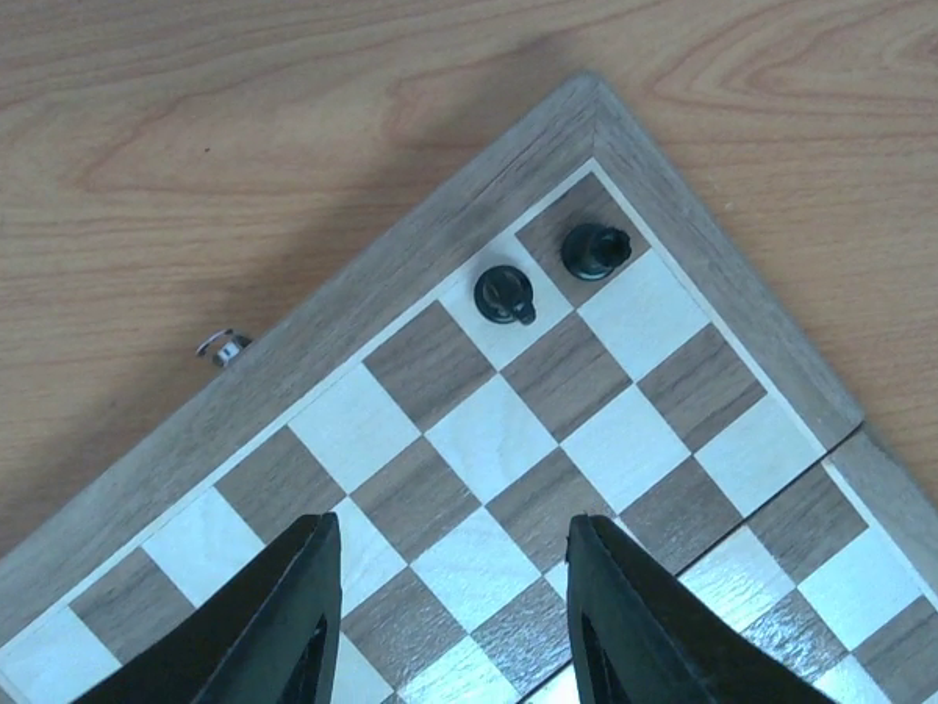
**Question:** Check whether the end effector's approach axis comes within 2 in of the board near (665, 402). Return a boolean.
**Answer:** false

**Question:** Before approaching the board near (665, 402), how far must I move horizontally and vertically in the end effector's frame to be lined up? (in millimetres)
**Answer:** 66 right, then 30 down

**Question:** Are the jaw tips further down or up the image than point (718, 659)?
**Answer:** up

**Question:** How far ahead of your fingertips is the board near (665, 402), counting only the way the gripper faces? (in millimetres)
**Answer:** 93

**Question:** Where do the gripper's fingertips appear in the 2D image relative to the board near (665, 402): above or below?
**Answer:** below

